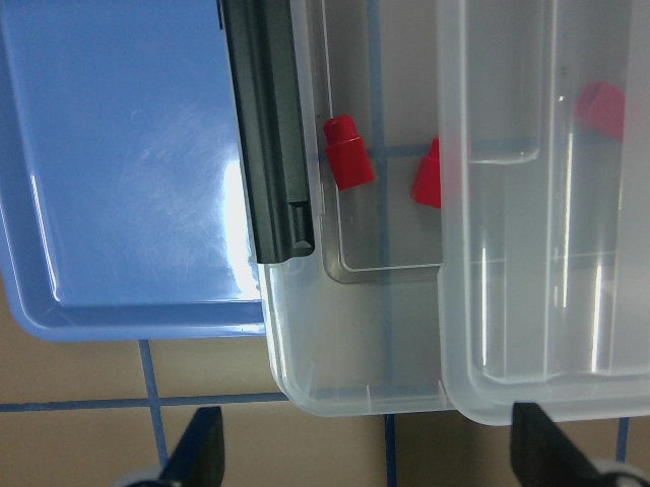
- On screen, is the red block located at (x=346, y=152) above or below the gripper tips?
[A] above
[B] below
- [A]
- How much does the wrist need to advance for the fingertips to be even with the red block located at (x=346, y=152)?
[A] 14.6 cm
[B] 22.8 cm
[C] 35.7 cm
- [B]
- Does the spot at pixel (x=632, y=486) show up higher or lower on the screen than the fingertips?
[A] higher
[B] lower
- [B]
